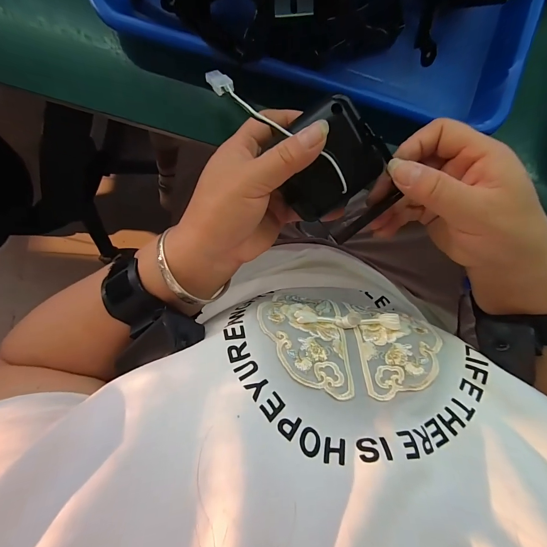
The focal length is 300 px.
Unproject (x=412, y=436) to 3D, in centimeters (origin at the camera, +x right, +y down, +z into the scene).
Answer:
(7.5, 8.7, 16.3)

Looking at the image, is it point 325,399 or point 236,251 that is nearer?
point 325,399

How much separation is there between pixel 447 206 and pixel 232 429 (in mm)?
170

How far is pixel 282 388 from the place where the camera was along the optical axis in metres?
0.17

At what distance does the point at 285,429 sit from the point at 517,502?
0.12 metres

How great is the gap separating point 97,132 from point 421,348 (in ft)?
1.80

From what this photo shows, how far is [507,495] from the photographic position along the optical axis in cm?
14.8

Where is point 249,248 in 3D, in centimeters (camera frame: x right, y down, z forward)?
(-1.7, -1.9, 21.5)

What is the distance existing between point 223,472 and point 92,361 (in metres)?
0.15

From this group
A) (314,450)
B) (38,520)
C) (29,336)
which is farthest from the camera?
(29,336)

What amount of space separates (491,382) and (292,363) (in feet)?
0.43

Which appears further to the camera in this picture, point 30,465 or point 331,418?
point 331,418

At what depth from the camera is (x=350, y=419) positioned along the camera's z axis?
0.17m

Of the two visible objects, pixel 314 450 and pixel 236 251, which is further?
pixel 236 251

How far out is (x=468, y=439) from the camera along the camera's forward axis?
17.1cm

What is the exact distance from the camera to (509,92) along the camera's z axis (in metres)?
0.23

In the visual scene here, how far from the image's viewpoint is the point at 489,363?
20.0cm

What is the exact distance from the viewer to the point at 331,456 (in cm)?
15.5

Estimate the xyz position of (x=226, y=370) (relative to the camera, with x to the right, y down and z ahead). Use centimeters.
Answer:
(-2.7, 5.6, 17.7)

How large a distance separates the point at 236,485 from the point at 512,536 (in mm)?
126

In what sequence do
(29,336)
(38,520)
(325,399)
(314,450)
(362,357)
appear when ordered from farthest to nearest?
1. (29,336)
2. (362,357)
3. (325,399)
4. (314,450)
5. (38,520)

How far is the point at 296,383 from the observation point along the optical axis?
179 mm

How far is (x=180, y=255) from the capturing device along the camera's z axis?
0.653ft
